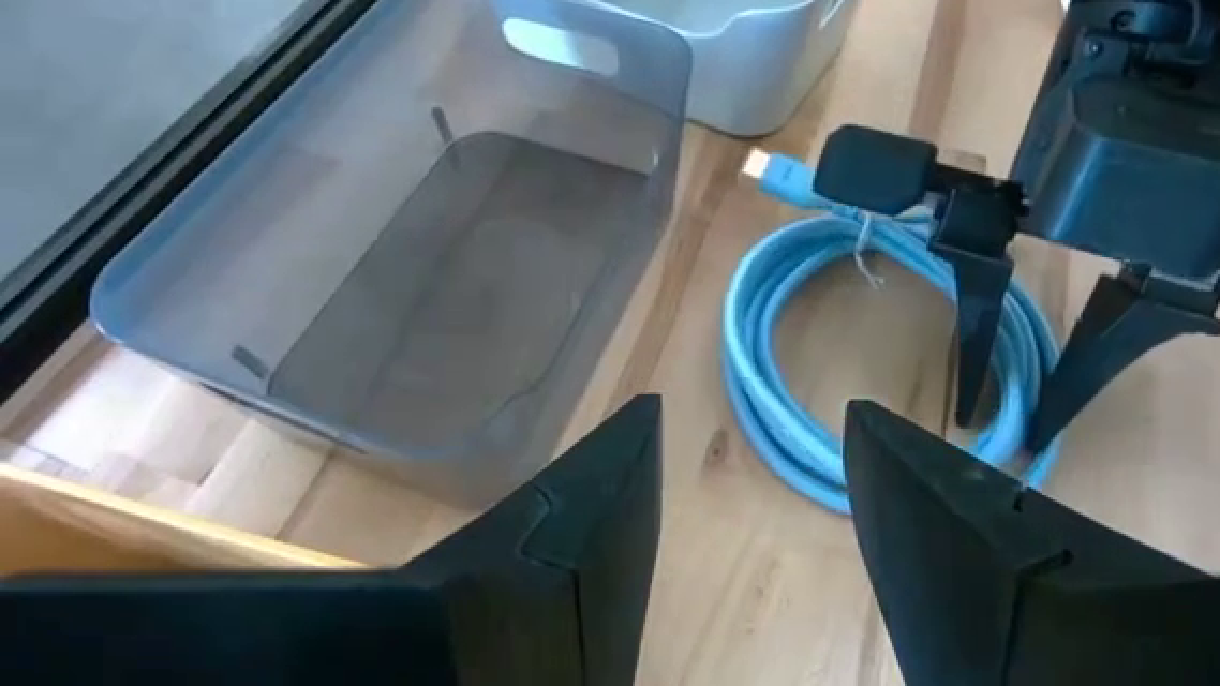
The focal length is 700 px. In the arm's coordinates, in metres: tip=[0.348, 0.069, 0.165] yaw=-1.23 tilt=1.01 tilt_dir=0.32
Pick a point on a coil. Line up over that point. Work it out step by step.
Coil: pixel (783, 333)
Spot straight below the gripper: (711, 654)
Error right in the picture ≈ 0.032 m
Error up in the picture ≈ 0.124 m
Picture right, in the arm's axes = (cos(yaw), sin(yaw)) = (cos(-1.23), sin(-1.23)) = (0.334, -0.942)
Picture up, in the arm's axes = (-sin(yaw), cos(yaw)) = (0.942, 0.334)
Move = error right × picture right + error up × picture up = 0.032 × (0.334, -0.942) + 0.124 × (0.942, 0.334) = (0.127, 0.011) m
Goal = tip + move = (0.348, 0.069) + (0.127, 0.011) = (0.475, 0.080) m
Distance to move = √(0.127² + 0.011²) = 0.127 m
Lined up before moving (within 0.02 m)? 0.127 ≥ 0.02, so no
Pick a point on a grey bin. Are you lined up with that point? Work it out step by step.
Grey bin: pixel (408, 256)
Spot straight below the gripper: (711, 654)
Error right in the picture ≈ -0.138 m
Error up in the picture ≈ 0.164 m
Picture right, in the arm's axes = (cos(yaw), sin(yaw)) = (cos(-1.23), sin(-1.23)) = (0.334, -0.942)
Picture up, in the arm's axes = (-sin(yaw), cos(yaw)) = (0.942, 0.334)
Move = error right × picture right + error up × picture up = -0.138 × (0.334, -0.942) + 0.164 × (0.942, 0.334) = (0.108, 0.185) m
Goal = tip + move = (0.348, 0.069) + (0.108, 0.185) = (0.456, 0.254) m
Distance to move = √(0.108² + 0.185²) = 0.214 m
Lined up (within 0.02 m)? 0.214 ≥ 0.02, so no
